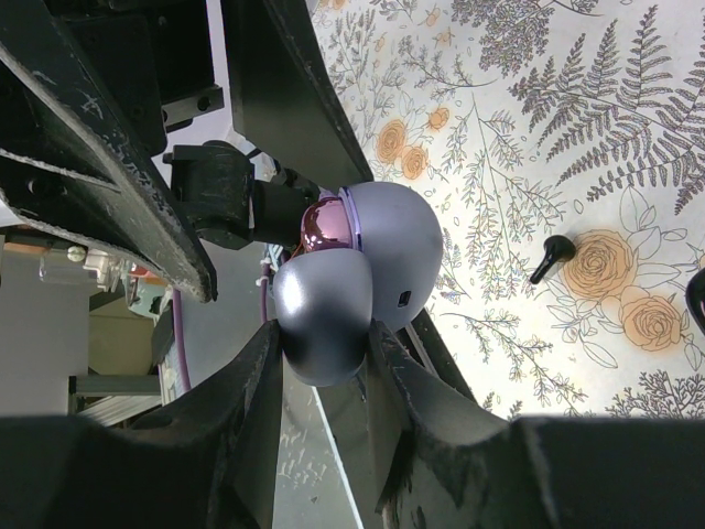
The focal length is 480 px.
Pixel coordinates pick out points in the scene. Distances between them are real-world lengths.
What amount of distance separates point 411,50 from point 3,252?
721 millimetres

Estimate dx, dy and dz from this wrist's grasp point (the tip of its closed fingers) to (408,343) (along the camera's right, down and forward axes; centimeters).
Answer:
(5.2, 4.1, 22.5)

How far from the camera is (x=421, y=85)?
40.2 cm

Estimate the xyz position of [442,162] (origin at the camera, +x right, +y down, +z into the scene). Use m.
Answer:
(0.068, -0.078, 0.371)

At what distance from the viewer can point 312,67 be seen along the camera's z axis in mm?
149

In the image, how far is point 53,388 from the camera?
6.507ft

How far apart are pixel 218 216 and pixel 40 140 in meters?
0.13

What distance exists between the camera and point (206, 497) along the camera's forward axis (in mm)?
54

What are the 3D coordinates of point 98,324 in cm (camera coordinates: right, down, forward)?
(-126.1, 29.7, 228.4)

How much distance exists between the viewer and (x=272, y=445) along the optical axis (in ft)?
0.34

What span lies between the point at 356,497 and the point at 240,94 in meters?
0.34

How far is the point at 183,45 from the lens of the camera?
0.17m

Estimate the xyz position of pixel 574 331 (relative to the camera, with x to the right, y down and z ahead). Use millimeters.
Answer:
(123, 37, 271)

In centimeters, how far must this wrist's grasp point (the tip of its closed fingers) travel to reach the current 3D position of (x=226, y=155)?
16.2

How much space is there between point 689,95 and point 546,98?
0.08 m

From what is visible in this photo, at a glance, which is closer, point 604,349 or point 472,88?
point 604,349

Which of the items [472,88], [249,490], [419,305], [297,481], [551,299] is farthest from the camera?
[297,481]

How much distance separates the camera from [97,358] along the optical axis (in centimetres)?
218.2

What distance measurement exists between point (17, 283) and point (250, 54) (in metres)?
2.59

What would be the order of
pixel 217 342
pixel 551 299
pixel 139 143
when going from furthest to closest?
1. pixel 217 342
2. pixel 551 299
3. pixel 139 143

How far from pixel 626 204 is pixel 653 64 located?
2.93 inches

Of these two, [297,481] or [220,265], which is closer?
[297,481]

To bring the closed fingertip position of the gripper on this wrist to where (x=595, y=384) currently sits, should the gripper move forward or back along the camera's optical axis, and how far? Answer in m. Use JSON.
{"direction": "forward", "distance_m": 0.110}

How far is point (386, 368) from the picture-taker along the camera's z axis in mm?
101

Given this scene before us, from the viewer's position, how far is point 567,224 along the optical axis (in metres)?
0.28

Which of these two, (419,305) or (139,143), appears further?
(419,305)

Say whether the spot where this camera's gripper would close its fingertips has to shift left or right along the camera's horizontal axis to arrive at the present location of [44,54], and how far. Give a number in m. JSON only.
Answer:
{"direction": "left", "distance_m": 0.063}
